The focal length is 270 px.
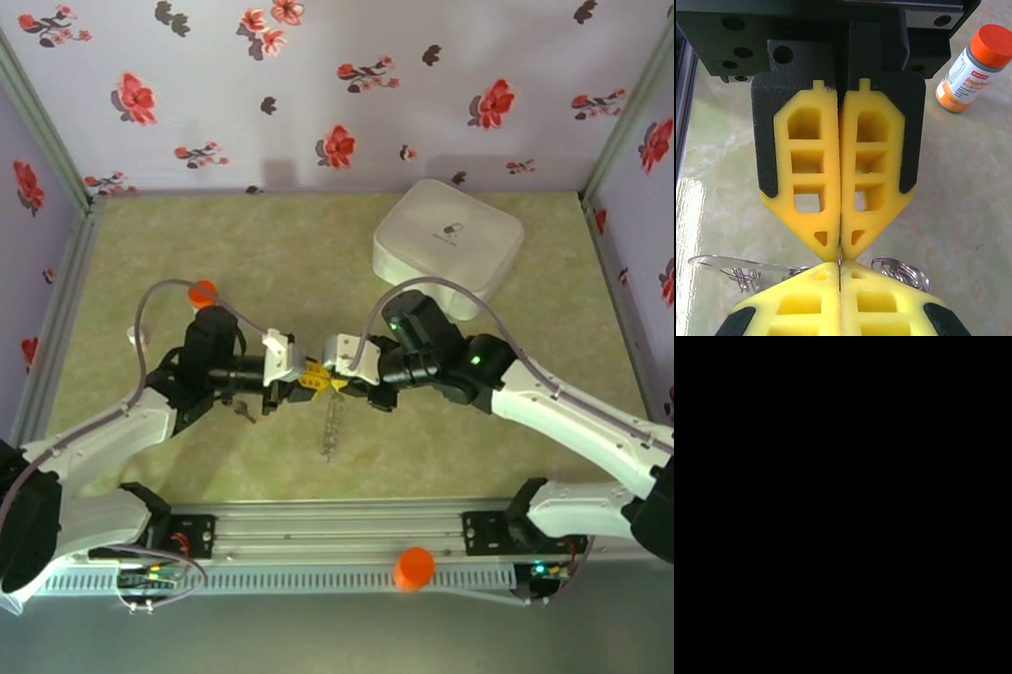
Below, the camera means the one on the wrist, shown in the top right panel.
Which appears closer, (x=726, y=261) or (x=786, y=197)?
(x=786, y=197)

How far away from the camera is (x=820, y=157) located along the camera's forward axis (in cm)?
9.0

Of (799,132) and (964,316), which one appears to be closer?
(799,132)

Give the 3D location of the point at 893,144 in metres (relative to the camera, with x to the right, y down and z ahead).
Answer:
(0.016, -0.008, 0.090)

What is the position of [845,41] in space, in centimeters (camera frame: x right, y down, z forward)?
(0.1, -4.1, 8.7)

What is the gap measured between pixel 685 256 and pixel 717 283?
4.2 centimetres

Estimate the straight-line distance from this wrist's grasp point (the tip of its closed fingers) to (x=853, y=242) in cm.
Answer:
1.2

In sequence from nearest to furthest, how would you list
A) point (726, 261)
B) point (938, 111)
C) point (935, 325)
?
point (935, 325) < point (726, 261) < point (938, 111)

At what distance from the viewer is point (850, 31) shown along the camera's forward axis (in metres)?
0.083

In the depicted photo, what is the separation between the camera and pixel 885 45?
0.086 metres

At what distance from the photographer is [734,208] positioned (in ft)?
0.937

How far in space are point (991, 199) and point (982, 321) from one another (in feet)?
0.473

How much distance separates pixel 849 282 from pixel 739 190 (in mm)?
249

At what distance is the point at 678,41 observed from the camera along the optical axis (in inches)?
13.95

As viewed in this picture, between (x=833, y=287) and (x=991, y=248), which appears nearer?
(x=833, y=287)

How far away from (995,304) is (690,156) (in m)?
0.372

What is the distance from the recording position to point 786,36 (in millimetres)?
90

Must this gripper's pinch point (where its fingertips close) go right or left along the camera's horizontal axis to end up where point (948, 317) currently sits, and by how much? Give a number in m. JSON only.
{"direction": "right", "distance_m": 0.024}

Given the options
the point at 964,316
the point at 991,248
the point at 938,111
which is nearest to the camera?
the point at 964,316

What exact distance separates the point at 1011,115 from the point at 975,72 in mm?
137

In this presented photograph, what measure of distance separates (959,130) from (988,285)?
20.2cm

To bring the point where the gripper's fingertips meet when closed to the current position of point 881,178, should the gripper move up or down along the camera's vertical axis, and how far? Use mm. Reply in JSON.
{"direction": "up", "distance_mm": 33}

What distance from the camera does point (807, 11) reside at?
0.265ft

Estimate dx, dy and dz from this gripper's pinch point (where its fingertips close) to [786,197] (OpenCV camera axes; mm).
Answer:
(-17, -27, -6)

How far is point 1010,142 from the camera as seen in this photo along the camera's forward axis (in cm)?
39.9

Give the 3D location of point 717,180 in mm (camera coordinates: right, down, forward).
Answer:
(-139, 14, 295)

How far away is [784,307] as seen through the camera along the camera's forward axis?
7.0cm
